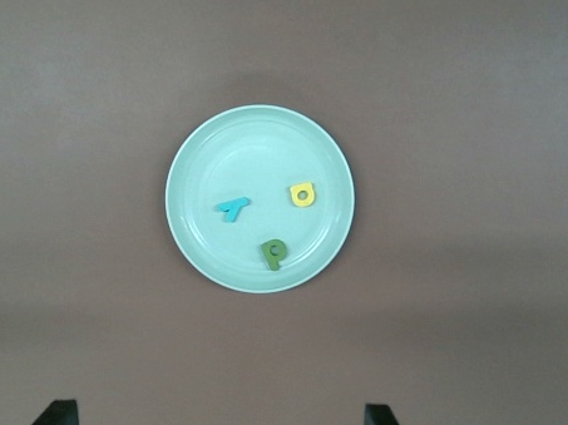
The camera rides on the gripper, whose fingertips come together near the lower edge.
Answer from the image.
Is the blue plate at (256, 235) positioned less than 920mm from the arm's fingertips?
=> yes
